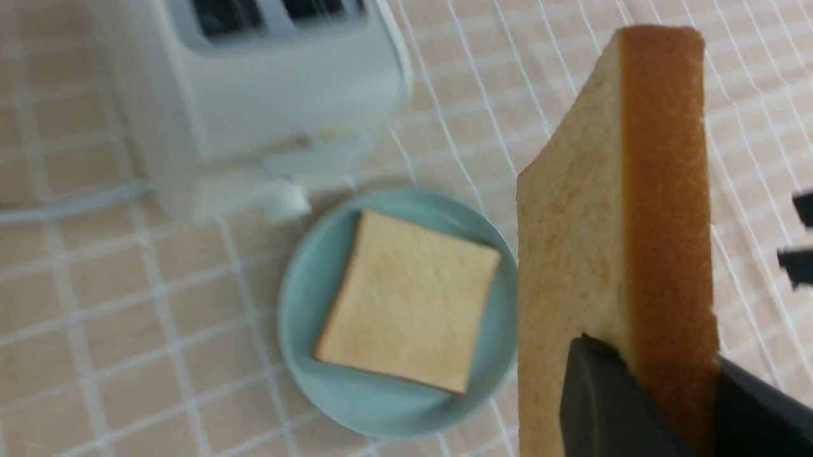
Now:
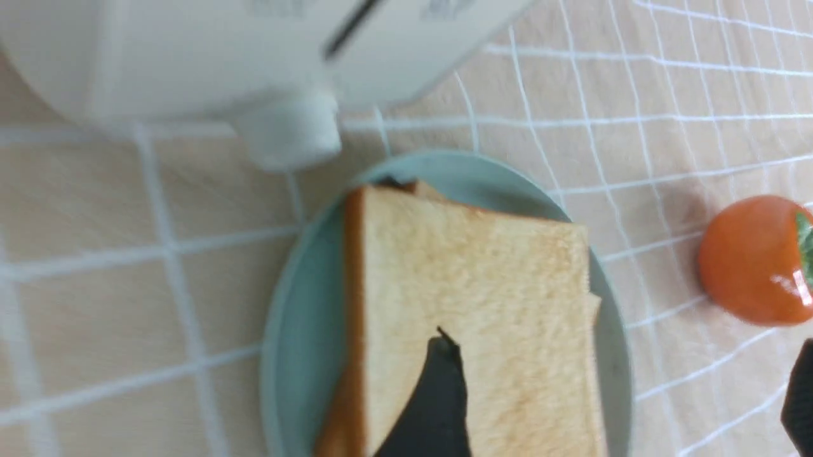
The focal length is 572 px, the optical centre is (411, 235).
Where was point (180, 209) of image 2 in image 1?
[215, 253]
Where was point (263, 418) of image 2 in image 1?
[279, 350]
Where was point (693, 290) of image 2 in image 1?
hidden
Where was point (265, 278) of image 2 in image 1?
[266, 279]
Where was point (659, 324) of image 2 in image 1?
hidden
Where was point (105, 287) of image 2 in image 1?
[187, 299]
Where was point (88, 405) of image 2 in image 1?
[192, 354]
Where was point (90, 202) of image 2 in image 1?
[172, 260]
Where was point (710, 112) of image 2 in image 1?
hidden
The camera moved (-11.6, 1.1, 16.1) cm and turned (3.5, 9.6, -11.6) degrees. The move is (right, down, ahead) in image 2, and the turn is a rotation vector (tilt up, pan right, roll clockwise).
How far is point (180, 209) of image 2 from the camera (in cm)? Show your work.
Match in image 1: (215, 253)
Lens distortion: small
With the camera's turn undone = (215, 253) rotated by (-3.5, -9.6, 11.6) degrees = (97, 237)
Shift in x = 97 - 180 = -83 px
Pixels from centre = 97 - 411 = -314 px
Depth = (focal length * move right - pixels from centre * move ahead) / shift = (572 * (-11.6) - (-314) * 16.1) / (-83) = (-6635.2 - (-5055.4)) / (-83) = -1579.8 / (-83) = 19.0 cm
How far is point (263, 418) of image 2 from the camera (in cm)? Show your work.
Match in image 1: (279, 350)
Lens distortion: small
With the camera's turn undone = (279, 350) rotated by (-3.5, -9.6, 11.6) degrees = (145, 353)
Shift in x = 145 - 263 = -118 px
Pixels from centre = 145 - 411 = -266 px
Depth = (focal length * move right - pixels from centre * move ahead) / shift = (572 * (-11.6) - (-266) * 16.1) / (-118) = (-6635.2 - (-4282.6)) / (-118) = -2352.6 / (-118) = 19.9 cm
